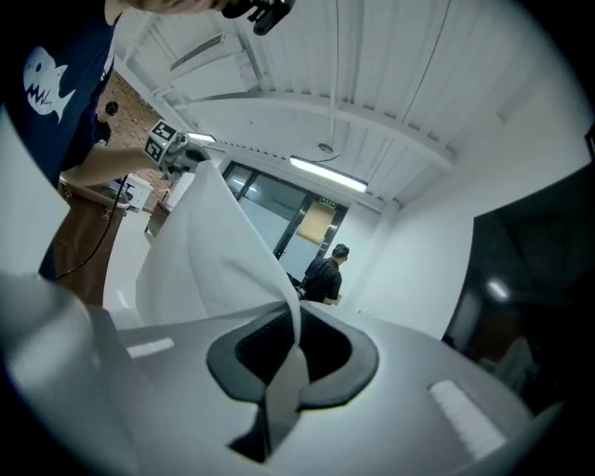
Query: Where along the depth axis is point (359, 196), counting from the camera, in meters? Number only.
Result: 2.551
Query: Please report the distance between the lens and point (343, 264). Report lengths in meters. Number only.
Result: 2.395
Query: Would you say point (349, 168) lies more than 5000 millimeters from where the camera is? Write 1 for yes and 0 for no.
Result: 0
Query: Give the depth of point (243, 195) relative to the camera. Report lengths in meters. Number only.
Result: 3.414
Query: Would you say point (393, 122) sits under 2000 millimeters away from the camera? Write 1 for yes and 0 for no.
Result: 1
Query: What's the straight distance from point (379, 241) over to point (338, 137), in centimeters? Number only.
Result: 172.9
